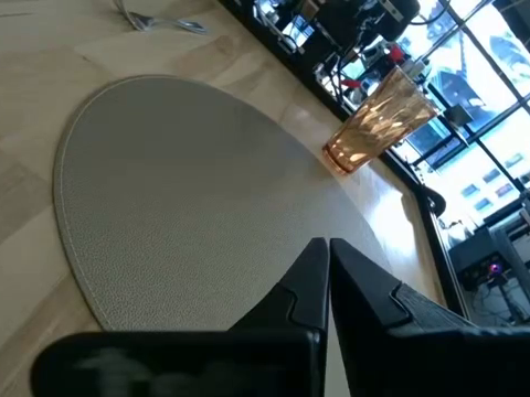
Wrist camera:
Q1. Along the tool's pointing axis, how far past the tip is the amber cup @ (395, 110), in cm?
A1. approx. 39.1cm

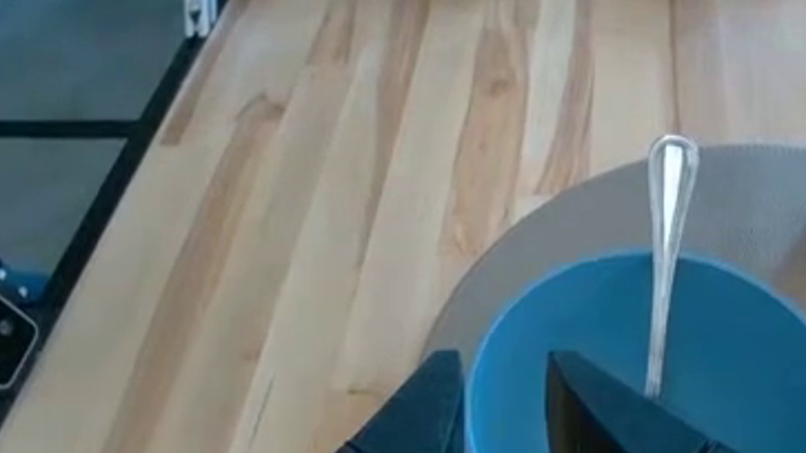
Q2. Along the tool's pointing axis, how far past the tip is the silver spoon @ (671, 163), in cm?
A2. approx. 22.4cm

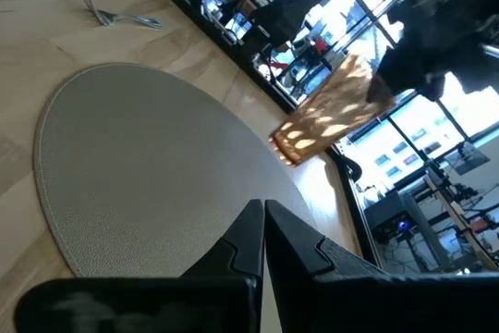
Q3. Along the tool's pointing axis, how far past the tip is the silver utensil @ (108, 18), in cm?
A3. approx. 34.4cm

